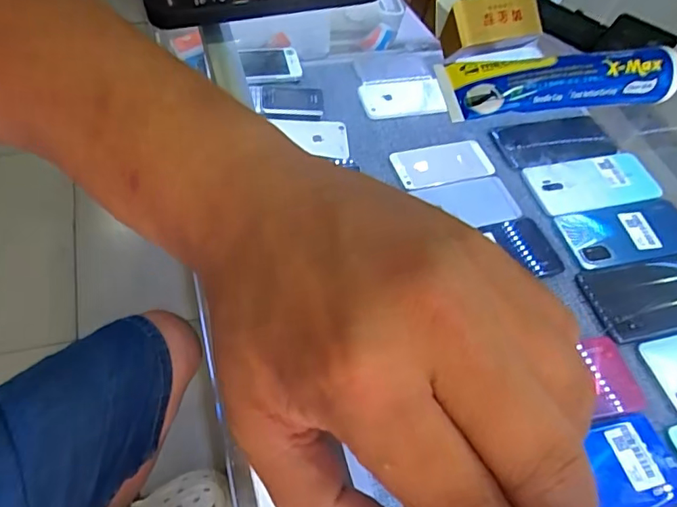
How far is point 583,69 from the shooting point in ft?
0.943

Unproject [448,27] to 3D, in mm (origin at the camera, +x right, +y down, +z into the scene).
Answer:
(61, -128, 301)

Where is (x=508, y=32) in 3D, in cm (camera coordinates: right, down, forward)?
(9.5, -12.5, 30.3)

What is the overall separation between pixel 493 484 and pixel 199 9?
277mm

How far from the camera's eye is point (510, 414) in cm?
12.6

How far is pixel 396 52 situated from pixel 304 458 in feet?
2.348

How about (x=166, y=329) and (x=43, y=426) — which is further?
(x=166, y=329)

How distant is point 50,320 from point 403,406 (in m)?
1.203

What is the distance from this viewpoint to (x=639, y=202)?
65.3cm

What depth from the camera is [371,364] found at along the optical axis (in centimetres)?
12.0

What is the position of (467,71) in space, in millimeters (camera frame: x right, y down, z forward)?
(70, -100, 294)

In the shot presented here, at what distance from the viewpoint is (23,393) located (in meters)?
0.515

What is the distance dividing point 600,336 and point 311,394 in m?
0.500

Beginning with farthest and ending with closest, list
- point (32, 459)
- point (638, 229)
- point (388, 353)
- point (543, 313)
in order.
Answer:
point (638, 229) → point (32, 459) → point (543, 313) → point (388, 353)

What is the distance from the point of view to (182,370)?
633mm

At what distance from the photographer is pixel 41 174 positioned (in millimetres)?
1287

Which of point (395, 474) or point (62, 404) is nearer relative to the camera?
point (395, 474)

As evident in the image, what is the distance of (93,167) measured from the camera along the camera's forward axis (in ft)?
0.672

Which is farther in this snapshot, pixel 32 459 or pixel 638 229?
pixel 638 229

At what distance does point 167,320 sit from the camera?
2.177 feet

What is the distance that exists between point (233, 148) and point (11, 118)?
0.380 feet

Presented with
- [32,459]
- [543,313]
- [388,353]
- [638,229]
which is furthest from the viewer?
[638,229]

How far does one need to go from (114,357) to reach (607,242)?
568 millimetres
